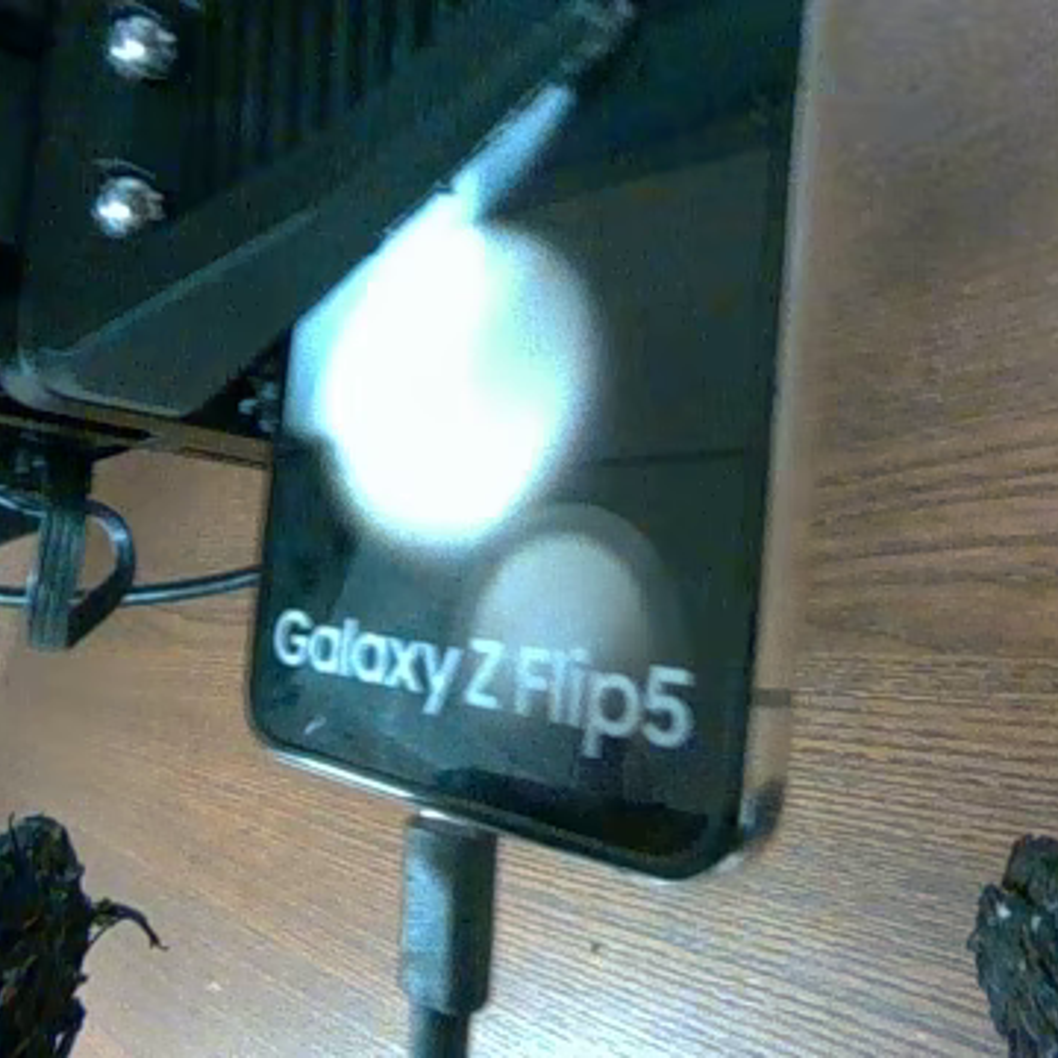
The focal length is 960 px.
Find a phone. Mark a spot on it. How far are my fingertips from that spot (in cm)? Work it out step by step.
Where the fingertips would meet: pixel (544, 875), depth ≈ 9.5 cm
Phone: pixel (527, 612), depth ≈ 9.4 cm
Forward = object depth - fingertip depth = 9.4 - 9.5 = -0.1 cm
Right of the fingertips ≈ -0.2 cm
Down from the fingertips ≈ -2.6 cm
Distance = √(forward² + right² + down²) = √((-0.1)² + (-0.2)² + (-2.6)²) = 2.6 cm
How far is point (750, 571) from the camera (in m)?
0.082
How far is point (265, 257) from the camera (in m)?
0.103
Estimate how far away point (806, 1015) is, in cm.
17.2
